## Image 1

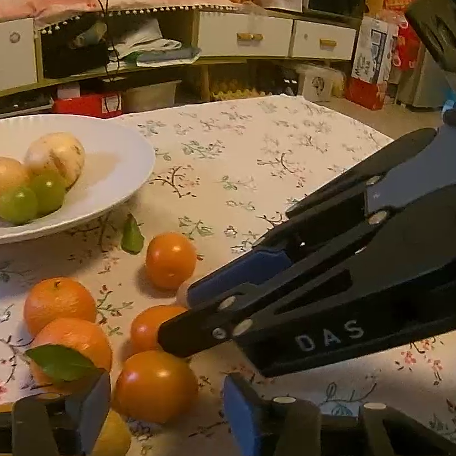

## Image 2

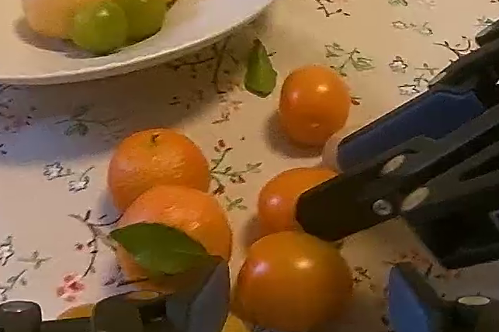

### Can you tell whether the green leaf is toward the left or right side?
left

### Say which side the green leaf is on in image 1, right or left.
left

